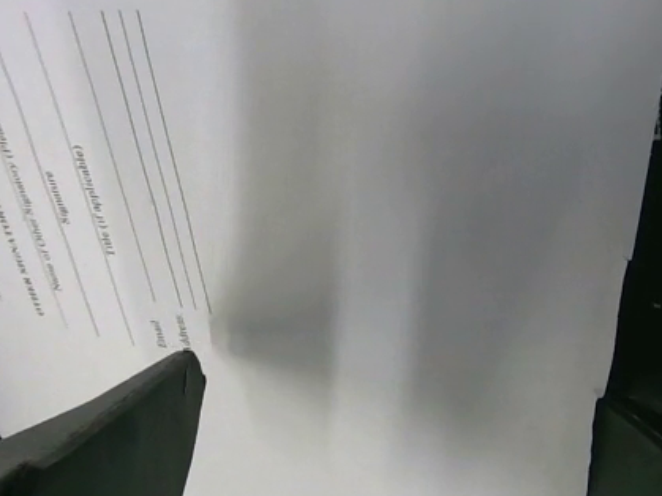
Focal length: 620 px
farther object (the surface at [656, 422] | the surface at [409, 97]): surface at [409, 97]
farther object (the top sheet located at [386, 150] | the surface at [52, 490]): top sheet located at [386, 150]
distance between the surface at [591, 346] and the top sheet located at [386, 150] (mm): 62
the surface at [650, 239] range from camera (mm): 123
dist the surface at [337, 29] to the surface at [52, 490] (mm): 98
the surface at [591, 346] z-depth (mm): 132
camera range to the surface at [337, 29] (mm): 130
